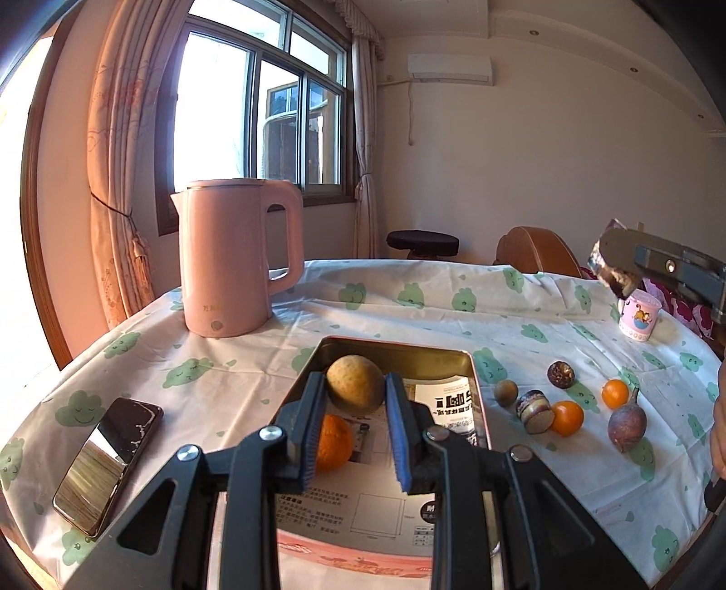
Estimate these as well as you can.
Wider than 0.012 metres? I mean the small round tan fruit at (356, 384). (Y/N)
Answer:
Y
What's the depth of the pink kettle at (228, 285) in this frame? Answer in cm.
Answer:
34.0 centimetres
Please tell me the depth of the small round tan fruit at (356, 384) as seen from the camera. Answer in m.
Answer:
0.108 metres
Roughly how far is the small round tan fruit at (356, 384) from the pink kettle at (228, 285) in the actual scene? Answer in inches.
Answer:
11.6 inches
